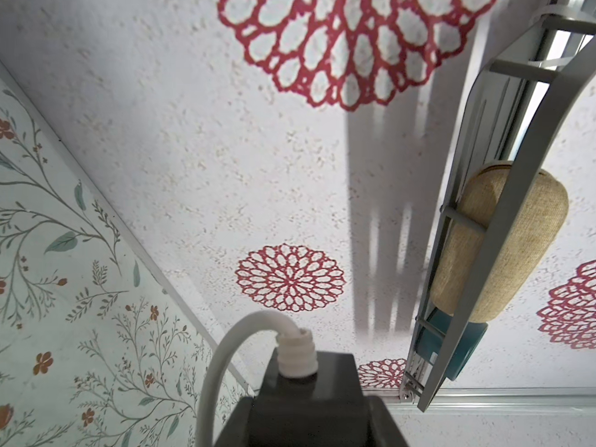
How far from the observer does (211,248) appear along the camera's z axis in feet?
1.372

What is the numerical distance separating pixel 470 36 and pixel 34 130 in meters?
0.343

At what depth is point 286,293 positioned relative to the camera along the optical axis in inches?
19.05

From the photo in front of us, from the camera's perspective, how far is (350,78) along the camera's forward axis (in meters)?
0.256

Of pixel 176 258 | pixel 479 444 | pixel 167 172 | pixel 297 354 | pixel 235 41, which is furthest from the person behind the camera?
pixel 479 444

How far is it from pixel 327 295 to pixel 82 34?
15.62 inches

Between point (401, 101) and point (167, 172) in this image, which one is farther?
point (167, 172)

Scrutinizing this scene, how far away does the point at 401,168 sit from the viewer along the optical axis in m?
0.310

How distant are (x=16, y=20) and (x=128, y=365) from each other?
0.972 feet

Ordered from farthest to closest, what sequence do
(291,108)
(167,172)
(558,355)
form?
(558,355), (167,172), (291,108)

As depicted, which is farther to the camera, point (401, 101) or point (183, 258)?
point (183, 258)

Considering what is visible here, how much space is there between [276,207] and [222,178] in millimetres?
67

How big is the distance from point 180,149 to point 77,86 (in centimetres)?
9.0

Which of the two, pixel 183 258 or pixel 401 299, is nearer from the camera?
pixel 183 258

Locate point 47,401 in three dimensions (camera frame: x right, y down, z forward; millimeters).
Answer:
(-195, 132, 246)

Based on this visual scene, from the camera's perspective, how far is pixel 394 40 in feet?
0.769

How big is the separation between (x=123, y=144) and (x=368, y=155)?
0.785 ft

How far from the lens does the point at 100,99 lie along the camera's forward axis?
28.3 cm

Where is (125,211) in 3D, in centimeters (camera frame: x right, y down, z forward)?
(-19.7, -1.2, 36.6)

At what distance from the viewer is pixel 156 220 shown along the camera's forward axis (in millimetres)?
382

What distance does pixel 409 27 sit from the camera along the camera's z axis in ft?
0.746

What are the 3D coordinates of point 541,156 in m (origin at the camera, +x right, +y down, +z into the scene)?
(0.121, -0.031, 0.146)

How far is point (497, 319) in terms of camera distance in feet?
1.601
